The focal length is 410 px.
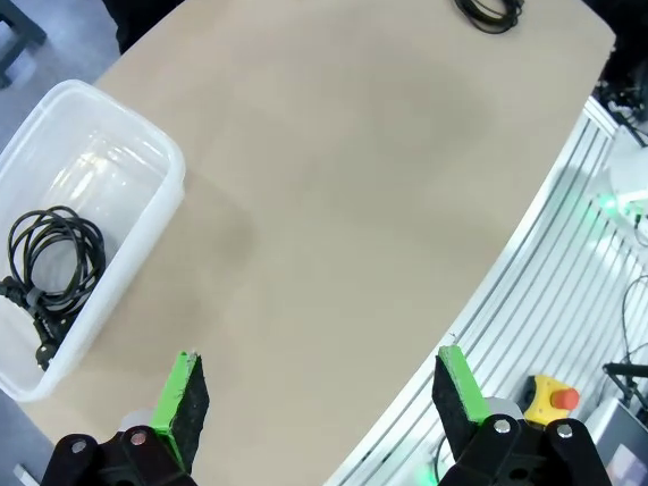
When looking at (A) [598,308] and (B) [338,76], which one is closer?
(B) [338,76]

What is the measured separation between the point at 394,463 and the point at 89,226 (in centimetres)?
58.0

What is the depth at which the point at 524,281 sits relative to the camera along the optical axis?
676 mm

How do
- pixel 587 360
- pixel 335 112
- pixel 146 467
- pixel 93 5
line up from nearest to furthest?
pixel 146 467 < pixel 335 112 < pixel 587 360 < pixel 93 5

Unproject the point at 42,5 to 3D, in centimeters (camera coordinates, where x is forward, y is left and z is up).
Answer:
(145.4, 139.8, 120.0)

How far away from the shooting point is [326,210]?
0.509 metres

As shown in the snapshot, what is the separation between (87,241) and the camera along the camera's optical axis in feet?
1.458

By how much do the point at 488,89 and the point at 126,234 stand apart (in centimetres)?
55.1

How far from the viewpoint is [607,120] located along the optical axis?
759 mm

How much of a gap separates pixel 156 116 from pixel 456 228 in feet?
1.406

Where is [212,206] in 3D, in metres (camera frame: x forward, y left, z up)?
(0.495, 0.137, 0.046)

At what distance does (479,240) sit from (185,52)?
48.7 centimetres

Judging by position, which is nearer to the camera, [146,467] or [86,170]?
[146,467]

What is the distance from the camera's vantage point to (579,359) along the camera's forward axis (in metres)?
0.668

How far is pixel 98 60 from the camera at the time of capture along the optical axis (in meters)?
1.444

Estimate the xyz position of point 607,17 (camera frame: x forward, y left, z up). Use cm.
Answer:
(135.5, -130.1, 104.1)

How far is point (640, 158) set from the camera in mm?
646

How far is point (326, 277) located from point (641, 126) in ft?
6.873

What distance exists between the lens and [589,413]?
653mm

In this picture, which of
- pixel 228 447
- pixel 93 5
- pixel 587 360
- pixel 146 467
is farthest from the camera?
pixel 93 5

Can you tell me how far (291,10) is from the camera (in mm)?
552

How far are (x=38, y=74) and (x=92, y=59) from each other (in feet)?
0.946

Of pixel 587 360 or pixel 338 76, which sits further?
pixel 587 360
